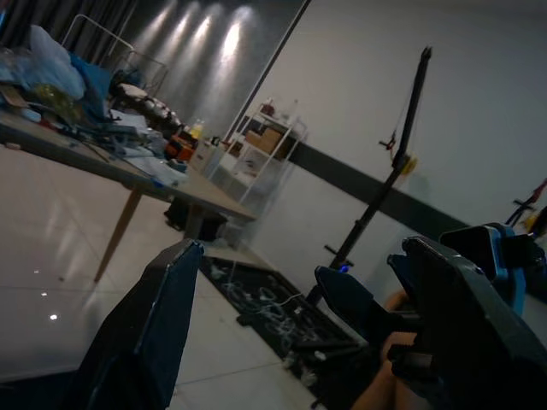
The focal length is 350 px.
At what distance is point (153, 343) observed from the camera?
2.74 inches

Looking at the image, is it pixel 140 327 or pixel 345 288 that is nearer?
pixel 140 327

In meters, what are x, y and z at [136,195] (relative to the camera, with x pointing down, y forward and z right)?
(-0.031, 1.437, -0.581)

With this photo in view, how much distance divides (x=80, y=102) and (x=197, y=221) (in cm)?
47.5

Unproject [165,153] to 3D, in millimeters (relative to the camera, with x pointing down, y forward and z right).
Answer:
(-179, 1256, -402)

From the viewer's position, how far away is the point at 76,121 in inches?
33.38

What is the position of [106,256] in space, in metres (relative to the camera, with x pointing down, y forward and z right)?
(0.239, 1.532, -0.753)

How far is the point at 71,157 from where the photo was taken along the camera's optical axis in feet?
2.411

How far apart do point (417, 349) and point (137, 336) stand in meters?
0.215

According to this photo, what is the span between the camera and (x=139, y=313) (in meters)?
0.072

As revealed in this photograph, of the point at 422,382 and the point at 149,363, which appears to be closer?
the point at 149,363

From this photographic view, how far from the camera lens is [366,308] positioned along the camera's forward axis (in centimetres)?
25.1

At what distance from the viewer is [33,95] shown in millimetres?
787

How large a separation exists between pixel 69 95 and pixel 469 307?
98.7 centimetres

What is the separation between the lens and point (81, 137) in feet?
2.737

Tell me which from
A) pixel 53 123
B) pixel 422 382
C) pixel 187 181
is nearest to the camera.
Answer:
pixel 422 382

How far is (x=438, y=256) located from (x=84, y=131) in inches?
37.36

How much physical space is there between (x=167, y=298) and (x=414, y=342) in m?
0.212

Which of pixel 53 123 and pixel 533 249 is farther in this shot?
pixel 53 123

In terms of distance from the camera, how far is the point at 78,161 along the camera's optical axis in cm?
74.6

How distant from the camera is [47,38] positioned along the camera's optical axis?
2.683 ft

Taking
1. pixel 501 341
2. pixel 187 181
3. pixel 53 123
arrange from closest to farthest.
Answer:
pixel 501 341 → pixel 53 123 → pixel 187 181

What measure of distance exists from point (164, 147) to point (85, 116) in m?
0.372
